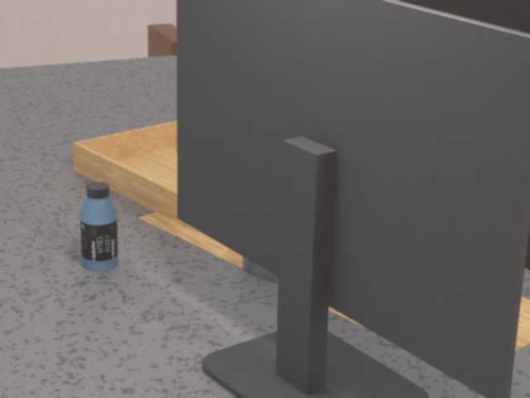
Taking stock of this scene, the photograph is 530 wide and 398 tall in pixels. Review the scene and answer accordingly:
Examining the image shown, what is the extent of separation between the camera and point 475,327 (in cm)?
103.1

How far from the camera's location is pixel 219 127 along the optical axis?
1306mm

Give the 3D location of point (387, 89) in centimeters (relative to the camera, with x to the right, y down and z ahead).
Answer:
(11.3, -10.1, 106.4)

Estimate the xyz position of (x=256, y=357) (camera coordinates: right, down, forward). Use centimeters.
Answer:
(-1.0, 17.9, 129.7)

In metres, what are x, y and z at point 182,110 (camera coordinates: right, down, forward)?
(-0.098, -0.105, 1.362)

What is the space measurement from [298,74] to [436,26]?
20.8cm

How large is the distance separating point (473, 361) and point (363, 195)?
194 millimetres

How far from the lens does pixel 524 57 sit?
3.031ft

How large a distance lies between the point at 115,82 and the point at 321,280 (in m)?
1.323

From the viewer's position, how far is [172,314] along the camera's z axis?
1414 mm

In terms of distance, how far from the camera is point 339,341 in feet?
4.392

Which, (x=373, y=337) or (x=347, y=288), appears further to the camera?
(x=373, y=337)

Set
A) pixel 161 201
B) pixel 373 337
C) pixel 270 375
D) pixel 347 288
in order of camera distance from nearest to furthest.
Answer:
pixel 347 288 → pixel 270 375 → pixel 373 337 → pixel 161 201

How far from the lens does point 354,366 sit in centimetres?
128.3

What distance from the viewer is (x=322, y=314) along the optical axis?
1.199 meters

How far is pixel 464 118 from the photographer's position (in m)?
0.991

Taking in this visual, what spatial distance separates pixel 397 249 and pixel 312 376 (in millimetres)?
201

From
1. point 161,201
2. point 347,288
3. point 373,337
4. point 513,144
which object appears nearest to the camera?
point 513,144

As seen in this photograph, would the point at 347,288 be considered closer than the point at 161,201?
Yes

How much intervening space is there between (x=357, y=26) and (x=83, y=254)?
1.981ft

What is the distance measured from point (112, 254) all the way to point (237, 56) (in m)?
0.399

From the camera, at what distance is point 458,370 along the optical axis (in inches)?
41.76

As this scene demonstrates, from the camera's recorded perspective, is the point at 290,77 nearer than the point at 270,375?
Yes
